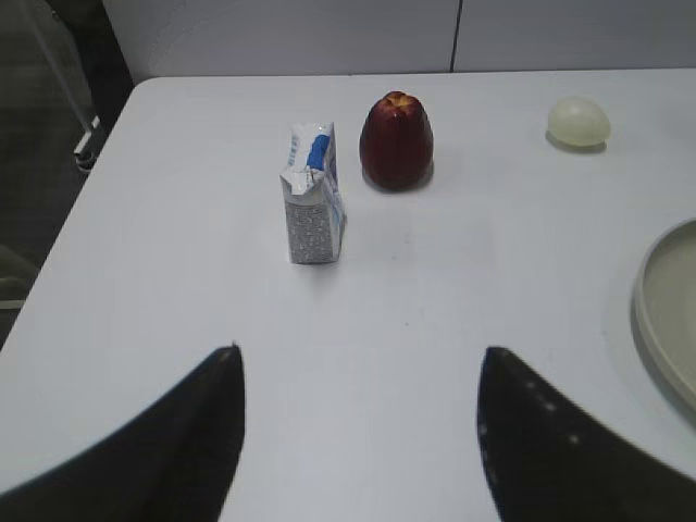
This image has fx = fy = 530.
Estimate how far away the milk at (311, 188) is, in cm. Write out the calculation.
Real span ≈ 10.4 cm
Edge pixels: (304, 126), (320, 263)
Span in pixels = sqrt((320 - 304)^2 + (263 - 126)^2) = 138 px
Distance from the camera = focal length * real span / span in pixels = 530 * 10.4 / 138 = 39.9 cm
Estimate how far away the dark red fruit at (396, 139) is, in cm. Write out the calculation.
Real span ≈ 8.4 cm
Edge pixels: (396, 91), (396, 191)
Span in pixels = 191 - 91 = 100 px
Distance from the camera = focal length * real span / span in pixels = 530 * 8.4 / 100 = 44.5 cm
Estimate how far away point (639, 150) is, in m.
0.508
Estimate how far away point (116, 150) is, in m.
0.508
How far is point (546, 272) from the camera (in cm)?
41.1
